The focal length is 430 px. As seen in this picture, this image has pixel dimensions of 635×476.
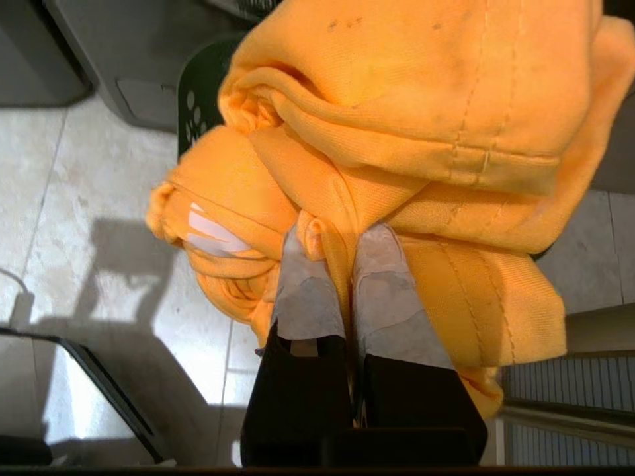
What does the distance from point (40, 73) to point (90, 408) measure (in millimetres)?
513

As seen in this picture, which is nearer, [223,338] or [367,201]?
[367,201]

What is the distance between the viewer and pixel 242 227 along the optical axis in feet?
0.453

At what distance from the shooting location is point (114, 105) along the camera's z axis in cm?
67.3

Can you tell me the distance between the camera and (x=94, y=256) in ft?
2.159

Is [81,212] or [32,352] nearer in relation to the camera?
[32,352]

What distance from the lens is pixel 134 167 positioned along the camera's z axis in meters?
0.708

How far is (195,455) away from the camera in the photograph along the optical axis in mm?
598

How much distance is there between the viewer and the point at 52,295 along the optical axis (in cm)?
63.4

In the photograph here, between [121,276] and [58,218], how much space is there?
144mm

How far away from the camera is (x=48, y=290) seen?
0.636 m

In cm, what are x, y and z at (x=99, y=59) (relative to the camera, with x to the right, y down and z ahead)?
(-29.1, -23.9, 55.7)

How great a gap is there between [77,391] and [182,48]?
405mm

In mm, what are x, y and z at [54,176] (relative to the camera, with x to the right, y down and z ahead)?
(-436, -101, 688)

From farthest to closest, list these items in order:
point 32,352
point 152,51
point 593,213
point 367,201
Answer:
point 593,213
point 152,51
point 32,352
point 367,201

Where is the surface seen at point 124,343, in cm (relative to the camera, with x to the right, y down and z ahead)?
(-28.8, 15.8, 62.6)

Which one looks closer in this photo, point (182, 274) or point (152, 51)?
point (152, 51)

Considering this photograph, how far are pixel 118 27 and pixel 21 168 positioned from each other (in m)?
0.345

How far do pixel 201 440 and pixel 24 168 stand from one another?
0.523 m

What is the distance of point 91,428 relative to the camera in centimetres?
39.7

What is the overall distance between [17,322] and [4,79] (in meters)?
0.371

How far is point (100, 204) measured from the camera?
68.3 cm

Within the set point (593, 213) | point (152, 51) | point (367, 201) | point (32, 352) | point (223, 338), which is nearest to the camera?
point (367, 201)
